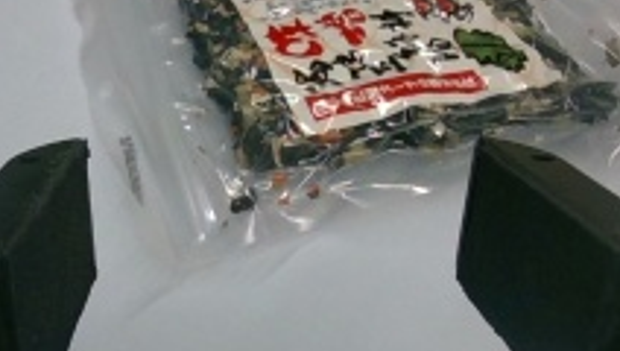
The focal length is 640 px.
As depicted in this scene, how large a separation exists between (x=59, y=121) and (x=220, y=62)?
71 mm

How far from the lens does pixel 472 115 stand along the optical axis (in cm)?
25.9

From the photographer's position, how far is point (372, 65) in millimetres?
278

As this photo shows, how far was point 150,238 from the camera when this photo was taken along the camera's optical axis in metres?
0.22

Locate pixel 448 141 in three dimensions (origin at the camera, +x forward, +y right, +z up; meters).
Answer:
(0.253, 0.052, 0.013)

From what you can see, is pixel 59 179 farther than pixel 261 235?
No

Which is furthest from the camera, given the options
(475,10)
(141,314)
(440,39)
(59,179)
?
(475,10)

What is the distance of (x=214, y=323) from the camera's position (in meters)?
0.20

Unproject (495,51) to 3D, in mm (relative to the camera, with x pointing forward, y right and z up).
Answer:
(295, 81, 54)

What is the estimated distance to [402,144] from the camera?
0.811 ft

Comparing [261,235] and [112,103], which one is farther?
[112,103]

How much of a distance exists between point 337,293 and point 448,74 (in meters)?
0.11

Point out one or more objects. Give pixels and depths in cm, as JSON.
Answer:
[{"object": "packet", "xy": [381, 68], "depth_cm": 27.7}]

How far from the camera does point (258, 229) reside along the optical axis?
0.735ft

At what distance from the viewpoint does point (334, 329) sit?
20.6cm

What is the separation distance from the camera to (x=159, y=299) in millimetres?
203

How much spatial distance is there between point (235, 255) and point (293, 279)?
2.2 centimetres

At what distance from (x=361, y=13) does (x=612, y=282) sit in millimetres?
241
